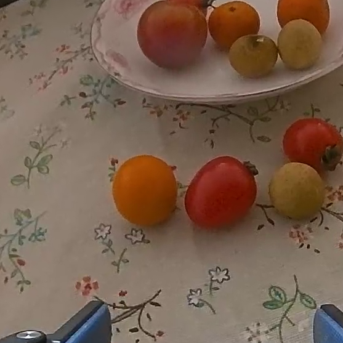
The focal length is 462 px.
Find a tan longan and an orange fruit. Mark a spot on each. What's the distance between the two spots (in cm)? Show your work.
Tan longan: at (296, 189), depth ≈ 20.6 cm
Orange fruit: at (144, 189), depth ≈ 20.9 cm
Difference in the image plane ≈ 6.9 cm
Depth difference = 20.9 − 20.6 = 0.3 cm
Total distance = √(difference in the image plane² + depth difference²) = √(6.9² + 0.3²) = 6.9 cm
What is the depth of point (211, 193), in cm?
20.8
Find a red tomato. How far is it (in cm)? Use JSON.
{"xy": [219, 191], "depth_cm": 20.8}
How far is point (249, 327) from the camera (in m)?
0.193
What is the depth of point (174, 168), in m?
0.246
